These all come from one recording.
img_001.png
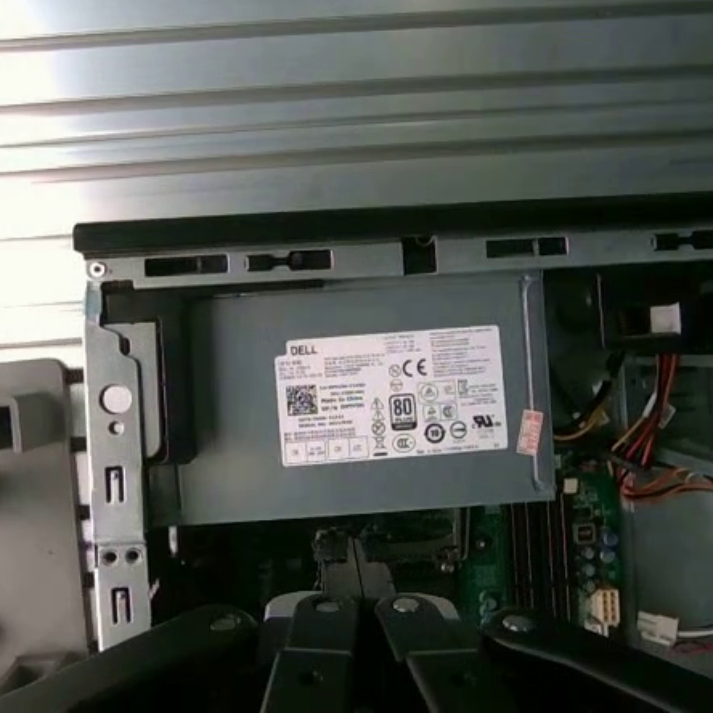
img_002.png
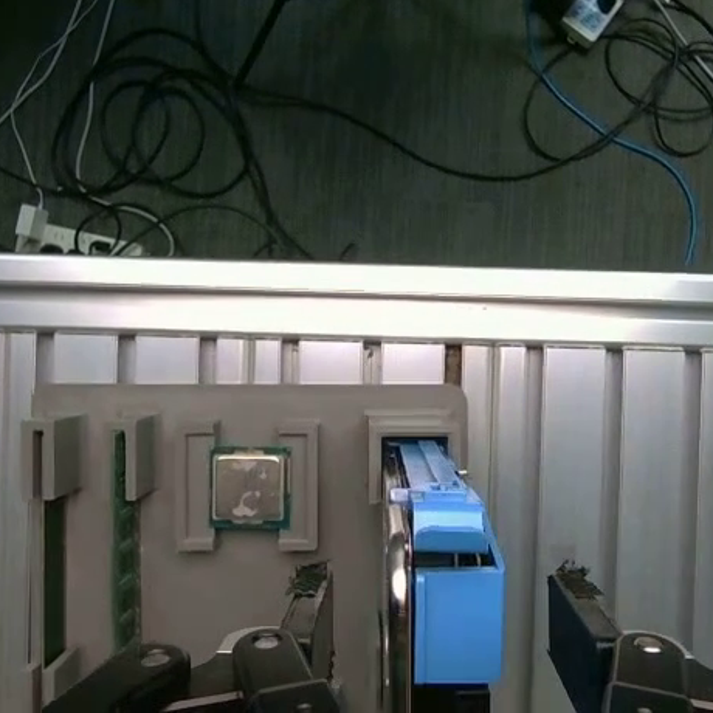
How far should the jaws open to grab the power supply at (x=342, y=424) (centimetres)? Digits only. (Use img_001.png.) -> 7.8
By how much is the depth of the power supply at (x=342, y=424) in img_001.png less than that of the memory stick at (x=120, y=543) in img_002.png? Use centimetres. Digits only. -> 5.2
